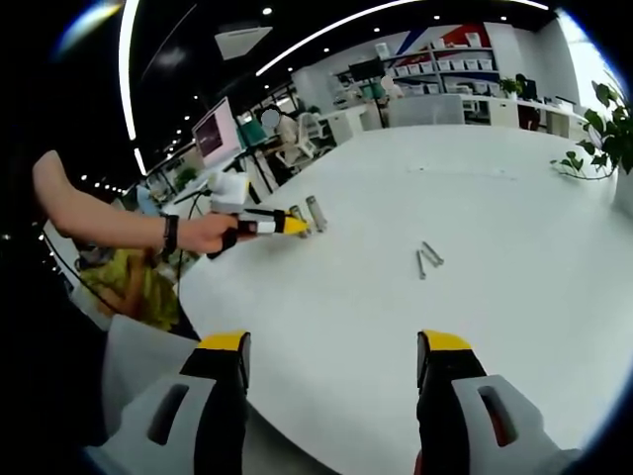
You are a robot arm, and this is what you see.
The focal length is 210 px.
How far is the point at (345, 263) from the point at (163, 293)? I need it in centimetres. Approximately 81.2 centimetres.
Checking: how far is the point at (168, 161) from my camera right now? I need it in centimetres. Looks like 387.5 centimetres.
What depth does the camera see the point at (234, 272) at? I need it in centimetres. The point at (234, 272) sits about 40.9 centimetres away.
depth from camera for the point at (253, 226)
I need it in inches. 13.9 inches from the camera.
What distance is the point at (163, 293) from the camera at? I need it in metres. Estimated at 0.660 metres.
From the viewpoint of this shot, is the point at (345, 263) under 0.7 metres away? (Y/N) Y.
